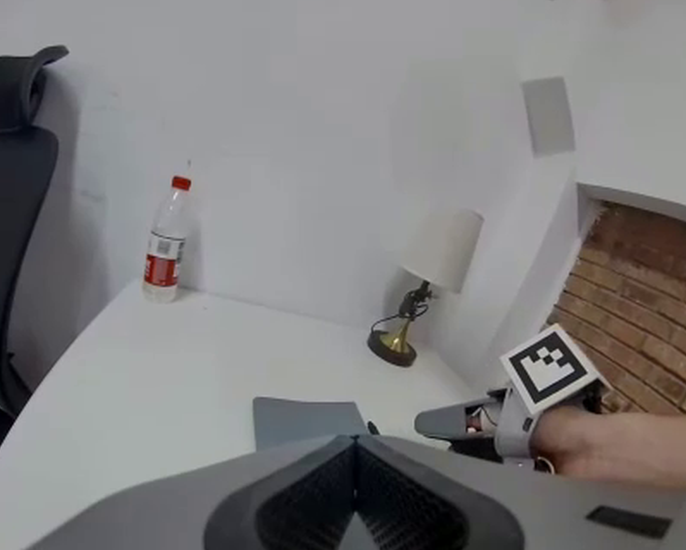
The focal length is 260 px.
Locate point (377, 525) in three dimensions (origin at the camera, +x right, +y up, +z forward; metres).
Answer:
(0.012, -0.095, 0.072)

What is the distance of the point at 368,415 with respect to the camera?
0.37 m

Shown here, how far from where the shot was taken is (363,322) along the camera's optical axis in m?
0.71

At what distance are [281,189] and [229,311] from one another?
0.28 metres

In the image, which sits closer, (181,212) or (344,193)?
(181,212)

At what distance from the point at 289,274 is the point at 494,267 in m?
0.62

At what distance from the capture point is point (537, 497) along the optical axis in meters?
0.04

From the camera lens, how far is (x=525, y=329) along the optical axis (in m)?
0.72

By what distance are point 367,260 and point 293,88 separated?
0.43m

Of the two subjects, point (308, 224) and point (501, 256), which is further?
point (501, 256)

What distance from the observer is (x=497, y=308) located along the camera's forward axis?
705 millimetres

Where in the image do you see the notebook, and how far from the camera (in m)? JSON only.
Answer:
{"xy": [308, 420], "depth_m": 0.313}

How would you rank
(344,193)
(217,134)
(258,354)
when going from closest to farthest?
(258,354)
(217,134)
(344,193)

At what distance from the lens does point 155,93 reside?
1.319 ft

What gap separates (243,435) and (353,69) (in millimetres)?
696

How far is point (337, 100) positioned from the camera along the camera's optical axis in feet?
1.69

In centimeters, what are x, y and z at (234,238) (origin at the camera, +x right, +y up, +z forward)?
(-23.5, 8.3, 54.4)

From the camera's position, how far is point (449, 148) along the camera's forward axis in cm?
62.7
